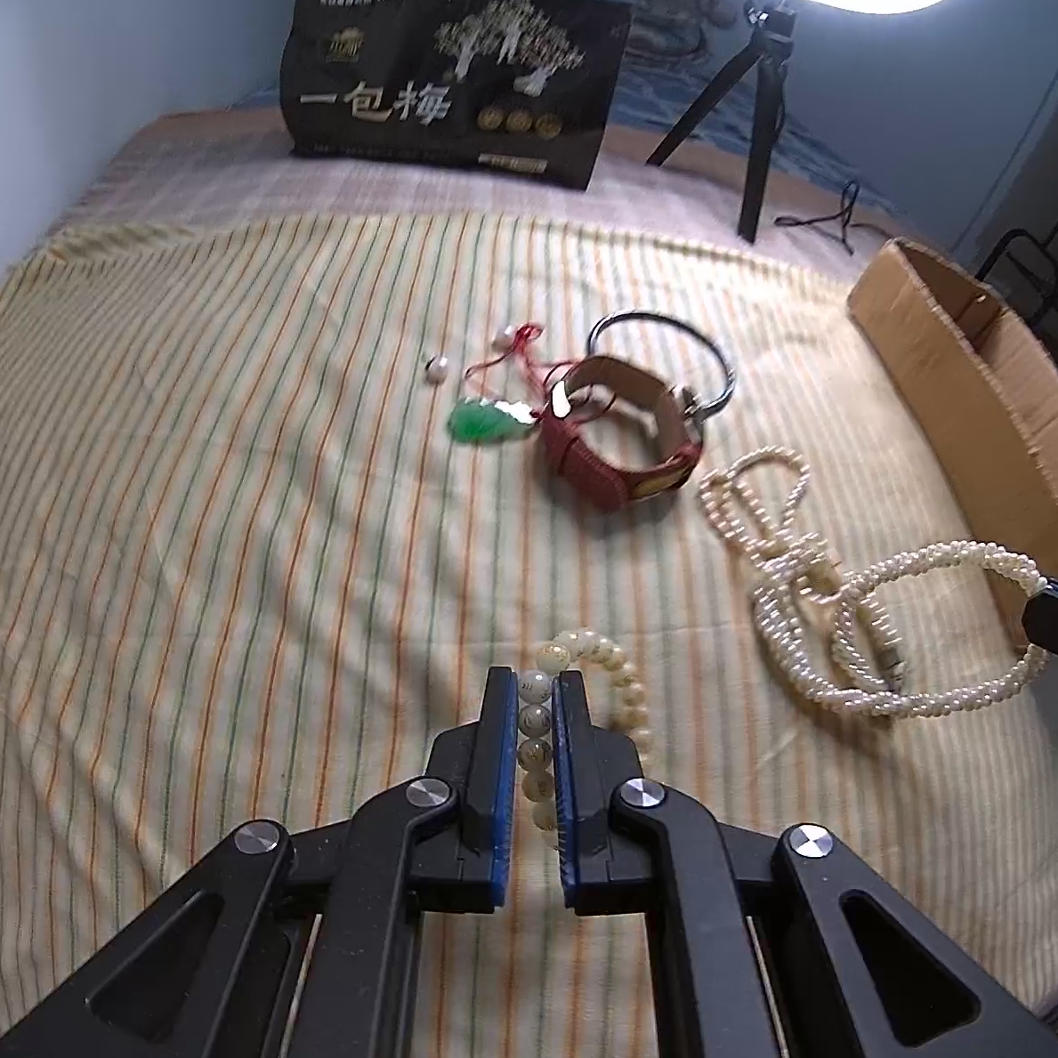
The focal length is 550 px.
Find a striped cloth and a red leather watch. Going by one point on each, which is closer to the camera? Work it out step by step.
Striped cloth: at (180, 569), depth ≈ 15.2 cm
Red leather watch: at (609, 484), depth ≈ 18.1 cm
Compare the depths: 15.2 < 18.1
Closer to the camera: striped cloth
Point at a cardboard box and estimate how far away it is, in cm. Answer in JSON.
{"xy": [961, 388], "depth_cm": 21.4}
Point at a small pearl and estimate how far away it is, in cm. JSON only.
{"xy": [536, 685], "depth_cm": 12.3}
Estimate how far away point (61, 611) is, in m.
0.135
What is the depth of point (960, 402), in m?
0.217
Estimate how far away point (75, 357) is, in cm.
18.1
